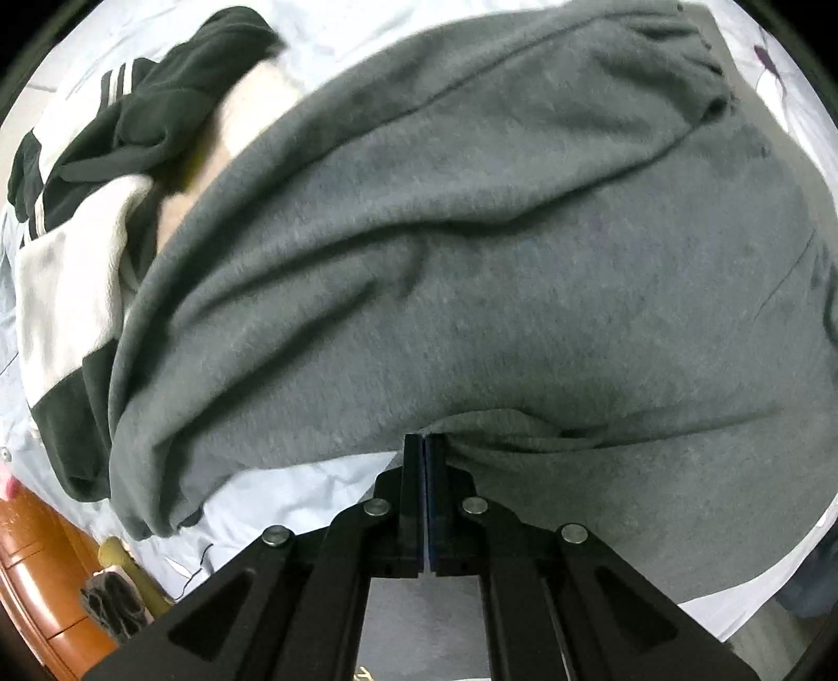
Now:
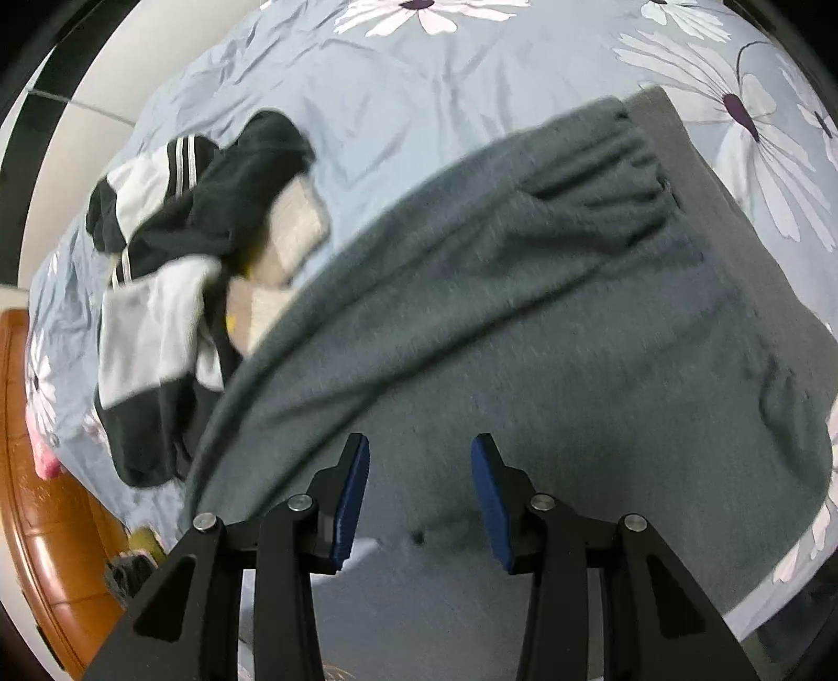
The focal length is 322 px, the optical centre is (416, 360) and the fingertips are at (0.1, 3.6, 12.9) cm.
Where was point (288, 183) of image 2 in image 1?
[249, 71]
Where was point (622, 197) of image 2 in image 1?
[701, 62]
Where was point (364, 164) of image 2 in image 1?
[359, 38]
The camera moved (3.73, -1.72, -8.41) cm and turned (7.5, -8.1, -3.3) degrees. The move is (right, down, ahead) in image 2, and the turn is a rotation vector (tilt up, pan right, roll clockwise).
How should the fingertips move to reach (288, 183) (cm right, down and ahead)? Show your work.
Same point in image 1: (249, 71)
Lens distortion: too large to triangulate
Depth by eye ≈ 25.0 cm
Right of the camera ≈ -11.9 cm
Down from the camera ≈ -16.5 cm
Offset = (right, down, depth) − fingertips = (-11.9, -16.5, 25.0) − (0.1, 3.6, 12.9) = (-12.0, -20.1, 12.1) cm
Is that point where the fingertips would close? no
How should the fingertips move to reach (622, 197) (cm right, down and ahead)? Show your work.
Same point in image 1: (701, 62)
Lens distortion: too large to triangulate
Depth by eye ≈ 13.8 cm
Right of the camera ≈ 11.7 cm
Down from the camera ≈ -9.3 cm
Offset = (right, down, depth) − fingertips = (11.7, -9.3, 13.8) − (0.1, 3.6, 12.9) = (11.6, -12.9, 0.9) cm
Is that point where the fingertips would close? no
